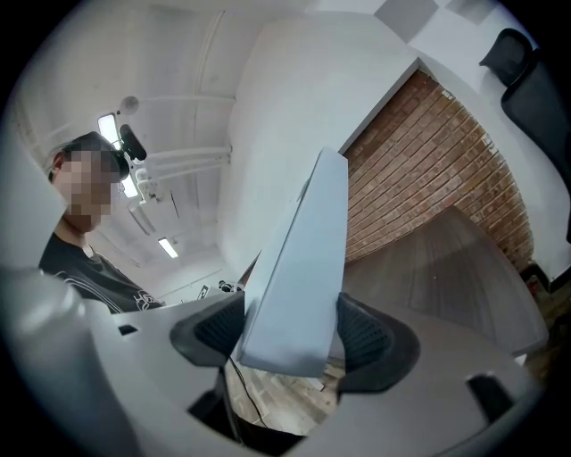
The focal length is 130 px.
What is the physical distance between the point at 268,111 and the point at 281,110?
0.188 m

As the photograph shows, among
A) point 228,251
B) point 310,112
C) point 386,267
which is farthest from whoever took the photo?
point 228,251

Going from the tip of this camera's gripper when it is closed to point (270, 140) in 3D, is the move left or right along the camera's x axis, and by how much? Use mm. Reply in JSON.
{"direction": "left", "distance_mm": 148}

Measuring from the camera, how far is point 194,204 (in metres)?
2.807

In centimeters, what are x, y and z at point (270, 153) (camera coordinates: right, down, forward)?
(-15.8, -74.9, 123.5)

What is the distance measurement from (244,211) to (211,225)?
2.448 meters

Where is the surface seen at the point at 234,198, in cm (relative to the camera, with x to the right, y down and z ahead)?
(-92.1, -51.9, 224.5)

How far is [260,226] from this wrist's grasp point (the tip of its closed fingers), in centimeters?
173.0

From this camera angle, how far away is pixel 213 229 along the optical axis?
4.116m

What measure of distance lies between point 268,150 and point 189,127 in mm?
1405

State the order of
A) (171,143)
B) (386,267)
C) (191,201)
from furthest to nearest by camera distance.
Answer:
(191,201) > (171,143) > (386,267)

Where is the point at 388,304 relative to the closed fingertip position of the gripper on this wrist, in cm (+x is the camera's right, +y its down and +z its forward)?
(36.3, 21.5, 25.9)

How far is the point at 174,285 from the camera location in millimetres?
3585

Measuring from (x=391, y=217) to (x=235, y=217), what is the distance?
2.336 m

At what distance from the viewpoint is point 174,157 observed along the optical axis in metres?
1.315

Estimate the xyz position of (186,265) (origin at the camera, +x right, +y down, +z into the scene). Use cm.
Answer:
(-358.3, 134.8, 409.8)

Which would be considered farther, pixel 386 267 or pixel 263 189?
pixel 263 189

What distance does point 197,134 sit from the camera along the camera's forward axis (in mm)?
1595

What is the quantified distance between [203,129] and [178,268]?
453.4 centimetres

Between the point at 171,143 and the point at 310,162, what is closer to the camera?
the point at 310,162

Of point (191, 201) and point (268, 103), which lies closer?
point (268, 103)

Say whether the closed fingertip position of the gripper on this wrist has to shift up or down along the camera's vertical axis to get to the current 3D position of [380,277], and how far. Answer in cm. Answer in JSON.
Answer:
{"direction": "down", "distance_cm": 18.1}

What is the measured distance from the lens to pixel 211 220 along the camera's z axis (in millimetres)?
3692

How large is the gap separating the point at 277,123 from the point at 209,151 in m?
1.179

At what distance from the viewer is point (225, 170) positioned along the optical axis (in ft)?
7.266

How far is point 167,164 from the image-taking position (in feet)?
4.261

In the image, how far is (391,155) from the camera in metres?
0.649
